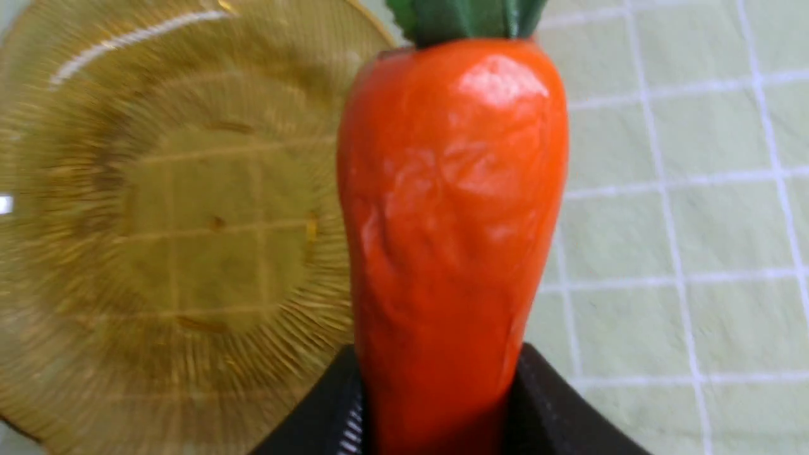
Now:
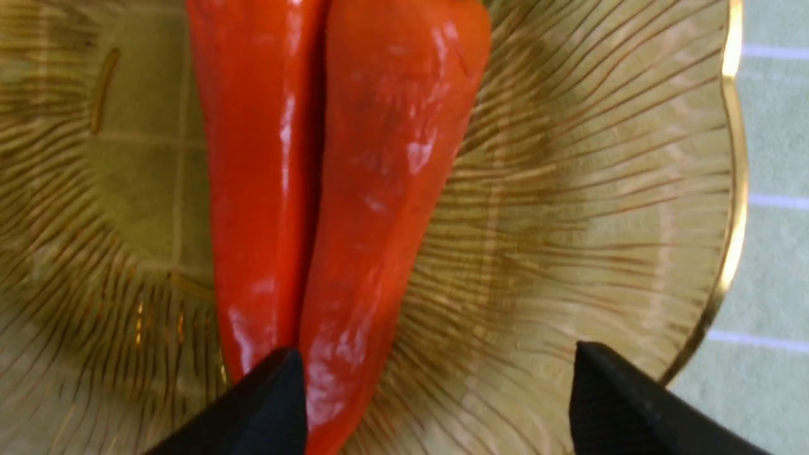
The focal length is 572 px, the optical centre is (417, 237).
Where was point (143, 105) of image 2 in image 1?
[147, 215]
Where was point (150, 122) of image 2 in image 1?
[151, 224]
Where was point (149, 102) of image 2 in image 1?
[150, 213]
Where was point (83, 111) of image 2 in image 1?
[112, 225]
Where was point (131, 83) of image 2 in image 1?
[139, 204]
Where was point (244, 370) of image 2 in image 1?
on the gripper
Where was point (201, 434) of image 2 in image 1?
on the gripper
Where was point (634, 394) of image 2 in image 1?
on the gripper
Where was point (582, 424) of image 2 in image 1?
on the gripper
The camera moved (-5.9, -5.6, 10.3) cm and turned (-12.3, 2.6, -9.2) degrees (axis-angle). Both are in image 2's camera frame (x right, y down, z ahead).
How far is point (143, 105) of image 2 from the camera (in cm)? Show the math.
Match in image 1: (147, 215)
Lens distortion: small
Corrected for the turn = (147, 215) rotated by (12.3, -2.6, 9.2) degrees = (120, 39)
Disparity in y = 39 − 105 = -66 px
Pixels from centre = 39 − 237 = -198 px
Depth = (focal length × move down − pixels from centre × move ahead) / disparity = (572 × (-5.6) − (-198) × 10.3) / (-66) = (-3203.2 − (-2039.4)) / (-66) = -1163.8 / (-66) = 17.6 cm
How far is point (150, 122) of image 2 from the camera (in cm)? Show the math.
Match in image 1: (151, 224)
Lens distortion: small
Corrected for the turn = (151, 224) rotated by (12.3, -2.6, 9.2) degrees = (124, 49)
Disparity in y = 49 − 122 = -73 px
Pixels from centre = 49 − 237 = -188 px
Depth = (focal length × move down − pixels from centre × move ahead) / disparity = (572 × (-5.6) − (-188) × 10.3) / (-73) = (-3203.2 − (-1936.4)) / (-73) = -1266.8 / (-73) = 17.4 cm
